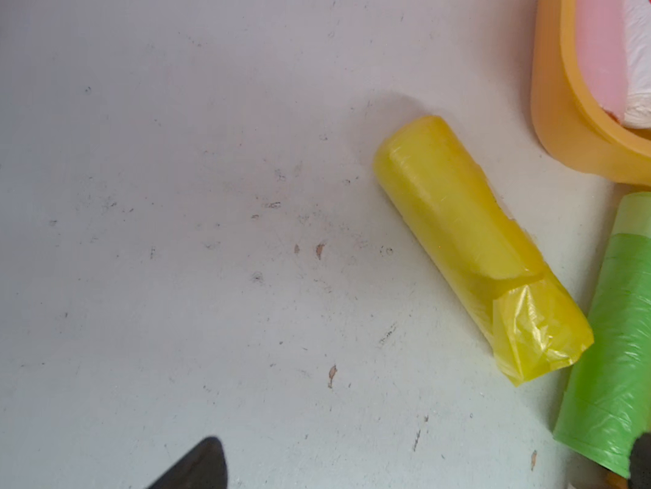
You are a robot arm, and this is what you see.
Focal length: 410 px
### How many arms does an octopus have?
An octopus has eight arms.

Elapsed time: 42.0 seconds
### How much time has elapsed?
42.0 seconds

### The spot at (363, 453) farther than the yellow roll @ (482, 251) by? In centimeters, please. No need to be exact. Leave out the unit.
3

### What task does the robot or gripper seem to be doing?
It seems to be getting ready to pick up or sort the items on the surface.

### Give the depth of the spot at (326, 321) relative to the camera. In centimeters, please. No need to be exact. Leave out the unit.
23

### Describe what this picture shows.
A scuffed white surface holds some colourful plastic-looking rolls and part of an orange container, with dark gripper tips at the bottom edge.

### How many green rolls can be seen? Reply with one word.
One

